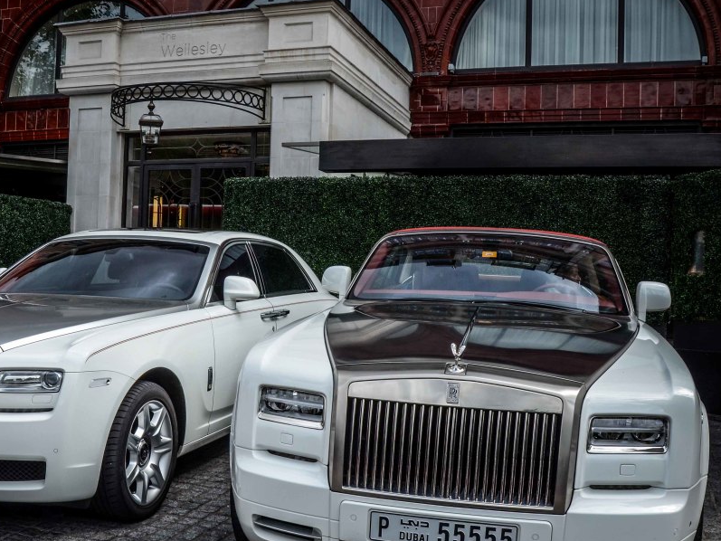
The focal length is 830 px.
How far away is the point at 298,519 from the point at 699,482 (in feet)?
5.21

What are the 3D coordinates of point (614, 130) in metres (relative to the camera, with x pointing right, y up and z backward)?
(5.18, 2.85, -17.83)

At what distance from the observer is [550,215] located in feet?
33.7

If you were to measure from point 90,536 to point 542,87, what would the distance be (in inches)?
614

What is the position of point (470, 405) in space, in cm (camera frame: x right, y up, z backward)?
(42, -52, -324)

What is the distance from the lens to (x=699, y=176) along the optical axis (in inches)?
376

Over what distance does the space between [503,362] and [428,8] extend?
53.0 feet

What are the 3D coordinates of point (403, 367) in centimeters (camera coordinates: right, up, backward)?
(17, -39, -336)

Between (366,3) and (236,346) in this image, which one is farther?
(366,3)

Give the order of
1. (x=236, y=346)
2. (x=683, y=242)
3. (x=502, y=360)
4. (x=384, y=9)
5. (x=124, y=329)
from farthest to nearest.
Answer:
(x=384, y=9)
(x=683, y=242)
(x=236, y=346)
(x=124, y=329)
(x=502, y=360)

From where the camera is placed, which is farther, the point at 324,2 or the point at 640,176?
the point at 324,2

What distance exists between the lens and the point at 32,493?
13.1ft

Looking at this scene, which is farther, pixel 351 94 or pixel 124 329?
pixel 351 94

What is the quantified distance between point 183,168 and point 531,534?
13066 millimetres

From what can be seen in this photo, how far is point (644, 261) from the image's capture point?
9986mm

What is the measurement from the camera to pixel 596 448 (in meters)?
3.22

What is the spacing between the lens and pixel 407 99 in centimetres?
1811

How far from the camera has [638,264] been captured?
9.99 m

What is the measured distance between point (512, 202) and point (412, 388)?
7.40 m

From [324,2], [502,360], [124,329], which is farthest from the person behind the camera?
[324,2]

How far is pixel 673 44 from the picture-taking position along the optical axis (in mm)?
17738

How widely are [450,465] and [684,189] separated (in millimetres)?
7376

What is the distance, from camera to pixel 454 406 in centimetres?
325
